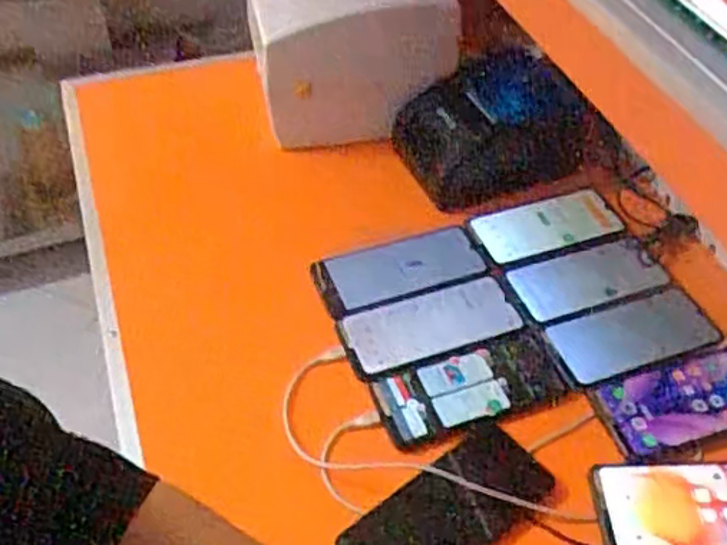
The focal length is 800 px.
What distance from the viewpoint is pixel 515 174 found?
0.923 meters

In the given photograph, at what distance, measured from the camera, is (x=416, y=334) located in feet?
2.389

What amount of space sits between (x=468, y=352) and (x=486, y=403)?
0.197 ft

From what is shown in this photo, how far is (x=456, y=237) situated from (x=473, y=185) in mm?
161

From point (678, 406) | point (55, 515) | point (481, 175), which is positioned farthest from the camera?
point (481, 175)

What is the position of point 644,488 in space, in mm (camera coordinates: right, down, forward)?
(219, 169, 618)

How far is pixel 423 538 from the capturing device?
1.925 feet

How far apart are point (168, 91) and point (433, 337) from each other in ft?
2.331

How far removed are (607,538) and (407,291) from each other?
0.288 meters

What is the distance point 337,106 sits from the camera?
3.130 ft

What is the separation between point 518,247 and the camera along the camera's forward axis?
2.685 ft

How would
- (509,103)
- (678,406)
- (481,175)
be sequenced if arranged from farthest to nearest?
(481,175) > (509,103) > (678,406)

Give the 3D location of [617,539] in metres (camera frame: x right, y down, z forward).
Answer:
(0.190, 0.200, 0.594)

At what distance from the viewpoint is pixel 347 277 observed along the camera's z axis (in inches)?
31.00

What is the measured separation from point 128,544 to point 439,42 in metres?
0.563

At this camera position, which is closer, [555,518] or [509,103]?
[555,518]

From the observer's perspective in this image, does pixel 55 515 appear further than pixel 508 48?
No

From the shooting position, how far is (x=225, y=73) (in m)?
1.124

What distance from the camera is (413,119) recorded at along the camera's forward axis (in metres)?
0.900

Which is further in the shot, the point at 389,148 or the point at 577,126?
the point at 389,148

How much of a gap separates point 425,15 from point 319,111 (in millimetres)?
221

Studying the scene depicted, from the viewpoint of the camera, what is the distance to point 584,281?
770mm

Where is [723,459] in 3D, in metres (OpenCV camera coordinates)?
(0.291, 0.152, 0.638)
